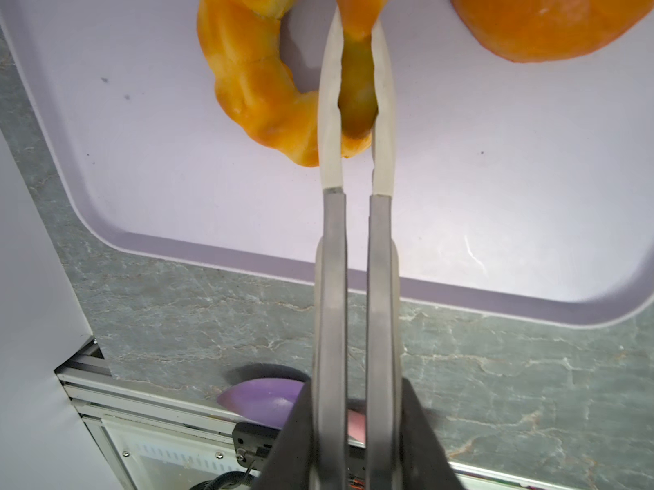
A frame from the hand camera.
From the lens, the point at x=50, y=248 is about 280 mm away.
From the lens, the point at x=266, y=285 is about 224 mm away.
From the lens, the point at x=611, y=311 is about 161 mm away.
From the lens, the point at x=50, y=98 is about 192 mm away.
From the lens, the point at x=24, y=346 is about 313 mm away.
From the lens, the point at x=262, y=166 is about 177 mm away.
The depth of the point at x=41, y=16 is 172 mm.
